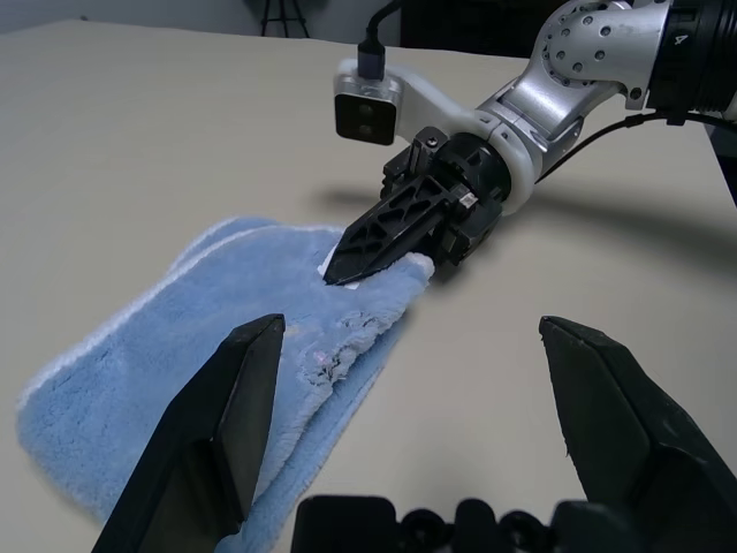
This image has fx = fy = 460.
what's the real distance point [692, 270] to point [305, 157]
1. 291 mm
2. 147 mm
1. 291 mm
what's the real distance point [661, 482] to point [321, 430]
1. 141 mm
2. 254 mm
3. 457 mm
1. 141 mm
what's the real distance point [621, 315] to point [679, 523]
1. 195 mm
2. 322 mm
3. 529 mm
1. 195 mm
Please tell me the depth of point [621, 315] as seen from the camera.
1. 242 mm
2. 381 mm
1. 242 mm
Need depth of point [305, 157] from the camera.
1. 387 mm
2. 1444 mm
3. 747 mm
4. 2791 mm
1. 387 mm
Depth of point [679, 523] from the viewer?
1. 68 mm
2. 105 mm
1. 68 mm
